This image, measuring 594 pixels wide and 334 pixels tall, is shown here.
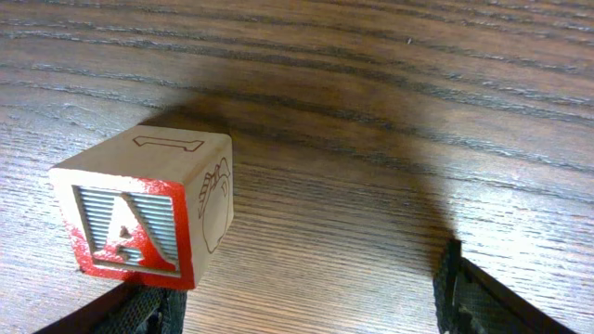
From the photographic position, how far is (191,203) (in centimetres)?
6.4

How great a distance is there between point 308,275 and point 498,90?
0.080m

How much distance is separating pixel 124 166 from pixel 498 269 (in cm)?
11.1

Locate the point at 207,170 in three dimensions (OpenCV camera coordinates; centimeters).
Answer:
(-2.0, 0.1, 7.1)

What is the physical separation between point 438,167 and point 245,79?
2.30 inches

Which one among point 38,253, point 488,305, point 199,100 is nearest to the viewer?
point 488,305

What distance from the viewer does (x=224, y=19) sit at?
0.245 ft

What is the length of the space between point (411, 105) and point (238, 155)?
0.165 ft

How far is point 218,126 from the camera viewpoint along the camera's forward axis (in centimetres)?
8.7

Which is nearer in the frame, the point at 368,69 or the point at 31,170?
the point at 368,69

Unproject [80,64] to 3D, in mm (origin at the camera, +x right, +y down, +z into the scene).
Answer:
(-60, -29, 84)

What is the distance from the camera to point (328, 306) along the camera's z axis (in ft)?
0.363

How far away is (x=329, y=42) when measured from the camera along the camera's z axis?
74 mm

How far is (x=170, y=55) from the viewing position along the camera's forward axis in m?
0.080

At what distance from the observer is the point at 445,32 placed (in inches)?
2.76

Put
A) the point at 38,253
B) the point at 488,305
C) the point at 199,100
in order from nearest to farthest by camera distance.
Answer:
the point at 488,305, the point at 199,100, the point at 38,253

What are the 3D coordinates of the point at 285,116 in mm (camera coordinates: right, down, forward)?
(-2, -14, 83)

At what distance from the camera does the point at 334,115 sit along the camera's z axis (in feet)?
0.267

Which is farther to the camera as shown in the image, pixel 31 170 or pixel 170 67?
pixel 31 170

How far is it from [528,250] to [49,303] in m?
0.186

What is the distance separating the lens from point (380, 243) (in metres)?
0.097

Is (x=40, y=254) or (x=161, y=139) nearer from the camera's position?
(x=161, y=139)

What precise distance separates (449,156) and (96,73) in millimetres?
101
